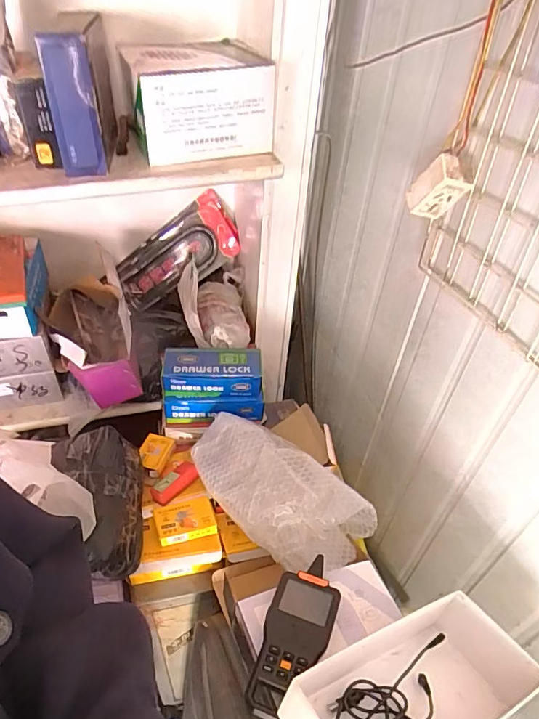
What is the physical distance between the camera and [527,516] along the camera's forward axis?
58.2 centimetres

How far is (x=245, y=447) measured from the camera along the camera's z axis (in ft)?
2.395

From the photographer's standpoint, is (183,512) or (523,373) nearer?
(523,373)

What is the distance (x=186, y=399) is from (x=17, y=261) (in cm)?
37.5

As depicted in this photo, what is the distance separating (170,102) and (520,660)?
813mm

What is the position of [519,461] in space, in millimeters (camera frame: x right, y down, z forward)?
(295, 134, 589)

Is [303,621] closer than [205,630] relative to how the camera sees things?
Yes

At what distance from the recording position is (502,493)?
61.8cm

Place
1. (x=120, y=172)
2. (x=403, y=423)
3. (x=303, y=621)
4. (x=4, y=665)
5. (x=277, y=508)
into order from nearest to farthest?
1. (x=4, y=665)
2. (x=303, y=621)
3. (x=277, y=508)
4. (x=120, y=172)
5. (x=403, y=423)

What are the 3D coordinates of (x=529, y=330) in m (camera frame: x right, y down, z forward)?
(0.276, -0.017, 0.570)

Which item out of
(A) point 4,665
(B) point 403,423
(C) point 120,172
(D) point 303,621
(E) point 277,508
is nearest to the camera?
(A) point 4,665

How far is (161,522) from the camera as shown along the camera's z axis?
2.331 ft

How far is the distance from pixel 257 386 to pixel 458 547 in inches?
16.10

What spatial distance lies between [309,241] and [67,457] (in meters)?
0.692

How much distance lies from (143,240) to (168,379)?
15.47 inches

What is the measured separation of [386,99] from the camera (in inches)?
33.00

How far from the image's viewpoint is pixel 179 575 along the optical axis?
714mm

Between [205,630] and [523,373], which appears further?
[205,630]

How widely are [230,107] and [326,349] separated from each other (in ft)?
1.653

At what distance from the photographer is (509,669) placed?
479 millimetres

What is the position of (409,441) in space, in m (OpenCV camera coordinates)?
(0.227, 0.152, 0.804)

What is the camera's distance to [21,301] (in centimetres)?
71.9

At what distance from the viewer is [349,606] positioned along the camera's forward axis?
1.863ft
